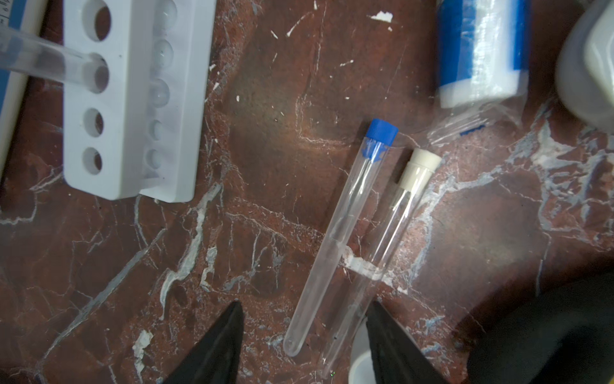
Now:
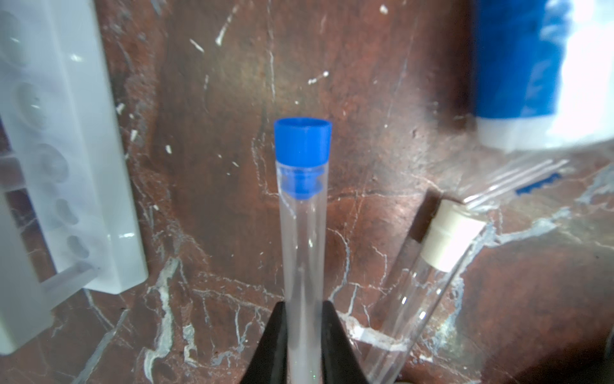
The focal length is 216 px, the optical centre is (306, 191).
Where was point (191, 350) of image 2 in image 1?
[208, 273]
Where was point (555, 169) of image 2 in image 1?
[482, 123]
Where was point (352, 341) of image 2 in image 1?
[345, 269]
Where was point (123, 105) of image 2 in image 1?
[214, 65]
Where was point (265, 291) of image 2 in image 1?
[284, 218]
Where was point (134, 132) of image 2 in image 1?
[217, 84]
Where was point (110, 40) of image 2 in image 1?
[219, 25]
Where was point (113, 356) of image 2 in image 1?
[136, 276]
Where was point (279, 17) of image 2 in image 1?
[328, 25]
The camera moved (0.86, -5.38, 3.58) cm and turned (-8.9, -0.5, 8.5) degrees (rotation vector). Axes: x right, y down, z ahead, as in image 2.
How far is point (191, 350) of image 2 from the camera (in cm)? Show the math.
In image 1: (208, 273)
Lens distortion: small, but non-square pixels can throw off triangulation
Depth ≈ 14.1 cm
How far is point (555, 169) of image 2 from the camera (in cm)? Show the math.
In image 1: (482, 123)
Lens distortion: small
Without the rotation = (482, 123) rotated by (8.9, 0.5, -8.5) degrees = (483, 55)
Disparity in y = 55 - 169 = -114 px
Pixels from centre = 55 - 191 = -136 px
Depth = (focal length × move down - pixels from centre × move ahead) / disparity = (216 × (-5.38) - (-136) × 3.58) / (-114) = (-1162.08 - (-486.88)) / (-114) = -675.2 / (-114) = 5.9 cm
